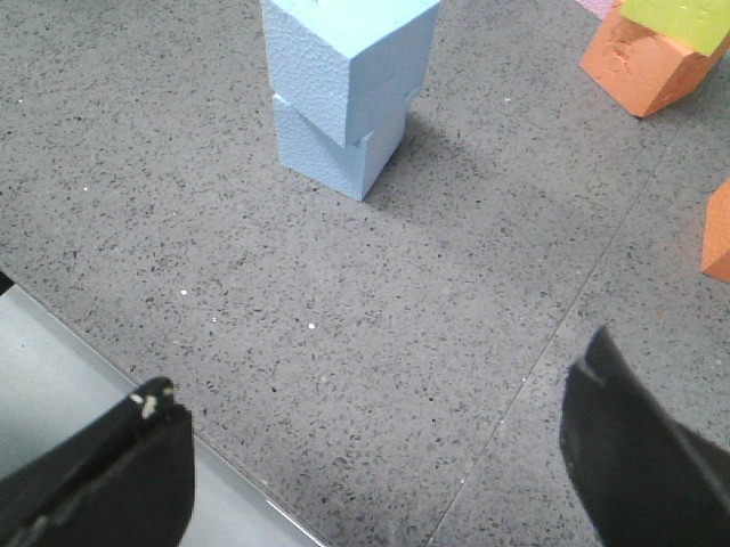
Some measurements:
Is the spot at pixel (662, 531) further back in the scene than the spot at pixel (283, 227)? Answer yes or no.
no
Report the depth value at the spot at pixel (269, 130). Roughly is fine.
37 cm
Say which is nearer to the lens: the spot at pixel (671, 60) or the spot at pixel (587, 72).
the spot at pixel (671, 60)
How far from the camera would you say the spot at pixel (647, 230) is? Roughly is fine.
35 cm
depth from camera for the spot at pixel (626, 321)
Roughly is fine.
32 cm
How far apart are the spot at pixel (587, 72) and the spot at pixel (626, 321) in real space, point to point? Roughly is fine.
20 cm
